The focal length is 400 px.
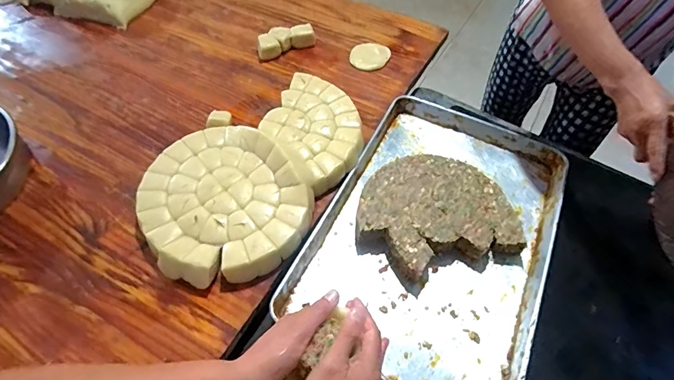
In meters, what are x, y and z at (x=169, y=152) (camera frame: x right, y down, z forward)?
(-0.332, -0.074, 0.790)

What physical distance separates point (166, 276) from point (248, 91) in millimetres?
513

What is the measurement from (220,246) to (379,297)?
29.4 cm

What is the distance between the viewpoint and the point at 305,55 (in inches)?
41.52

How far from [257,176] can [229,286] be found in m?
0.209

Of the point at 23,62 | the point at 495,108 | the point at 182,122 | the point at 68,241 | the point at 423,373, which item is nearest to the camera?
the point at 423,373

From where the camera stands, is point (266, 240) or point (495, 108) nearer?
point (266, 240)

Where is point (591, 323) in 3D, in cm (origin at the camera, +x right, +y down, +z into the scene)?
(44.7, 23.5, 69.9)

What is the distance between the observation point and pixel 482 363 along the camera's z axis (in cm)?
65.4

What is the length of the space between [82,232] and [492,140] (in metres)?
0.881

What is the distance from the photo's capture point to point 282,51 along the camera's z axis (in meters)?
1.046

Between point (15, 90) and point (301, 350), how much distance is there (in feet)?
3.339

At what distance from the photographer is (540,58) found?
95.7cm

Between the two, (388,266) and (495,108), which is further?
(495,108)

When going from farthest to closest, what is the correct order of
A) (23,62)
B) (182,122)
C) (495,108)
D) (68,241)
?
(495,108) → (23,62) → (182,122) → (68,241)

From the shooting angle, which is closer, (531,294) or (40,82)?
(531,294)

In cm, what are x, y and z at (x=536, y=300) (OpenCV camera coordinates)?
(33.9, 18.8, 67.7)

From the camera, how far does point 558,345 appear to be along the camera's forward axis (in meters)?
0.676

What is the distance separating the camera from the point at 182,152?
0.795 metres

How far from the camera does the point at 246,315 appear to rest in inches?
26.08

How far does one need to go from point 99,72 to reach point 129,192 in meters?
0.418

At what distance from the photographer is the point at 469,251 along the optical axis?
2.509 ft

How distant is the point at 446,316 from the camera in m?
0.699
